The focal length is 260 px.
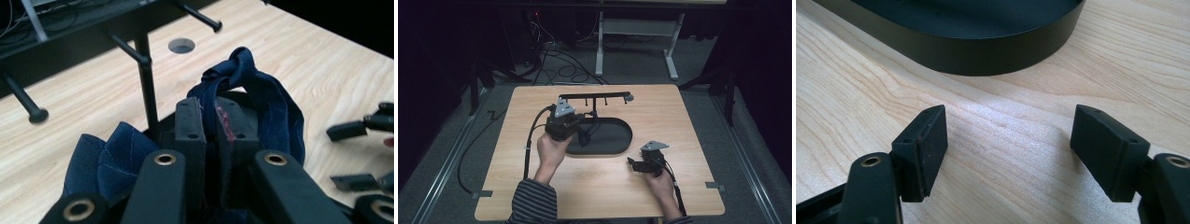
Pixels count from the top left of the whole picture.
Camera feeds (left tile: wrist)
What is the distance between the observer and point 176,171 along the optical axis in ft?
0.21

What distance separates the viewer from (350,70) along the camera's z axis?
0.44 m

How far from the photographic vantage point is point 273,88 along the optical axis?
125 mm

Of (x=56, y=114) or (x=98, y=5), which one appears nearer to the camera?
(x=56, y=114)

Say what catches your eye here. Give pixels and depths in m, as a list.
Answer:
- thin post [147,83]: 0.225 m
- black rack [78,32]: 0.150 m
- dark blue cloth [264,89]: 0.128 m

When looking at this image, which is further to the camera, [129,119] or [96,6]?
[96,6]

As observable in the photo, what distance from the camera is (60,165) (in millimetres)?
307

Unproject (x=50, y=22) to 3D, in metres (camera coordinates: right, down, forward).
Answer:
(-0.995, -0.602, 1.655)

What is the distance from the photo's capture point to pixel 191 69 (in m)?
0.43

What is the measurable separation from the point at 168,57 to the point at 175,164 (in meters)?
0.40

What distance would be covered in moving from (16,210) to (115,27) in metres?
0.24

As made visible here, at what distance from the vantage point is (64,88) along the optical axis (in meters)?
0.39

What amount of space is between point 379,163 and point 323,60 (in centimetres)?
19.5

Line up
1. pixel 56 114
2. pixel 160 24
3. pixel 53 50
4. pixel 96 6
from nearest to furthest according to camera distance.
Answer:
pixel 53 50 < pixel 160 24 < pixel 56 114 < pixel 96 6

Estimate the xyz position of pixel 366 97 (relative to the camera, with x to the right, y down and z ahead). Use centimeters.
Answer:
(25.1, -2.1, 39.7)

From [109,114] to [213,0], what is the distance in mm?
219

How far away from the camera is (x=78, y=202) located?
5.6 centimetres

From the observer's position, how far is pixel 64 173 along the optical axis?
0.985 feet
